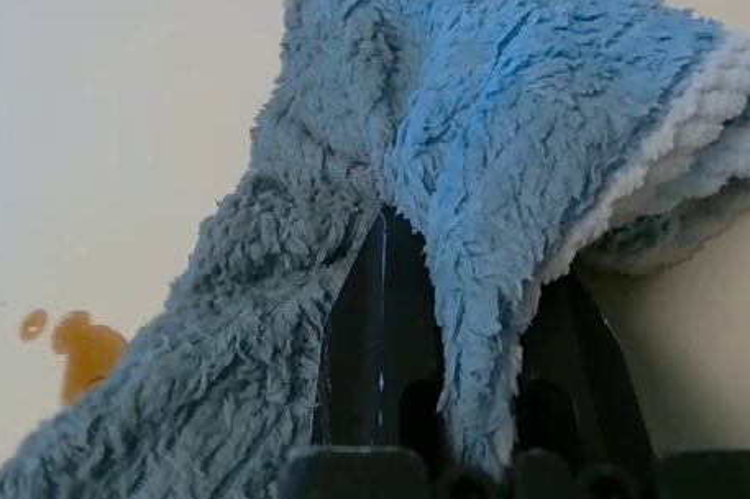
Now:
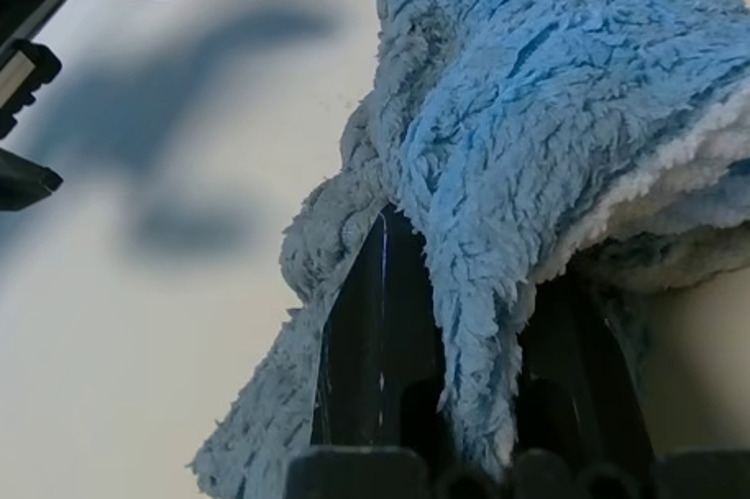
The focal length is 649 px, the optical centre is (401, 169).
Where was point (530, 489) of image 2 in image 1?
on the gripper
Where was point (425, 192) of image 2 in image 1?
moved
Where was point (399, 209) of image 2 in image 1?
on the gripper
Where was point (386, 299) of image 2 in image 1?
on the gripper
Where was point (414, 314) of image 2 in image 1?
on the gripper
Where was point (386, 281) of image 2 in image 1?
on the gripper
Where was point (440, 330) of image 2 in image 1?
on the gripper
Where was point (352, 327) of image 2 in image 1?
on the gripper
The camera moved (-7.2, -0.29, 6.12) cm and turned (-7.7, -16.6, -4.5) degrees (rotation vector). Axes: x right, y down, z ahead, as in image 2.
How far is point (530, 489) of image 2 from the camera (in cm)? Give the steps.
Match in image 1: it moves with the camera, so can't triangulate
Estimated depth ≈ 5.8 cm
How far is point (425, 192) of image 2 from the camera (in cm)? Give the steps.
Match in image 1: it moved, so can't triangulate
Estimated depth ≈ 9.2 cm
